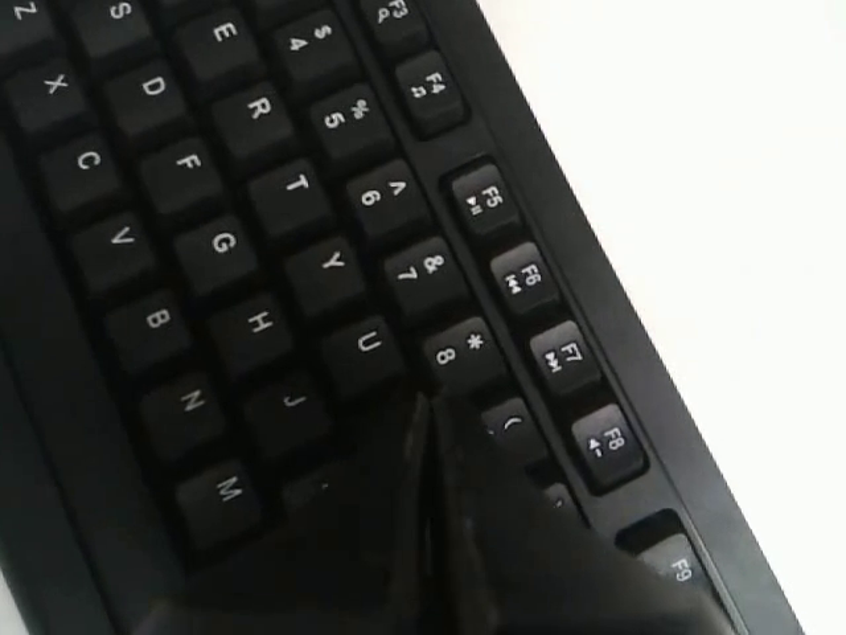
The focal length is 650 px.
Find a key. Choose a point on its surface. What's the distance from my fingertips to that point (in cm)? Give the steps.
Where the fingertips would meet: at (430, 474), depth ≈ 12.0 cm
Key: at (148, 331), depth ≈ 13.6 cm
Ahead = object depth - fingertip depth = 13.6 - 12.0 = 1.6 cm
Right of the fingertips ≈ -5.8 cm
Down from the fingertips ≈ -2.5 cm
Straight-line distance = √(ahead² + right² + down²) = √(1.6² + (-5.8)² + (-2.5)²) = 6.5 cm
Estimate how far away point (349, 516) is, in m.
0.073
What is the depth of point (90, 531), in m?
0.131
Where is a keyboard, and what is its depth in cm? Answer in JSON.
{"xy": [288, 218], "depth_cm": 14.0}
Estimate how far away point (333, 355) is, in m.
0.135
